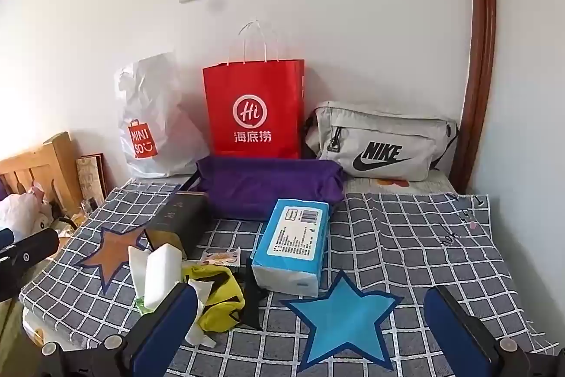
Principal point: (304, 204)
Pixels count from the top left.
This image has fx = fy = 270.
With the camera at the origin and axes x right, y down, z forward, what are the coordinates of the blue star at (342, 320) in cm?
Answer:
4.2, 14.5, 32.7
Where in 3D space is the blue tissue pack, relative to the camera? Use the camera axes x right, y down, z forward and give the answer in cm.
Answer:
-3.1, 6.4, 35.1
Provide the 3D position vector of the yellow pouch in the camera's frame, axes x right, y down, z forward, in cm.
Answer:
-11.3, 13.2, 29.8
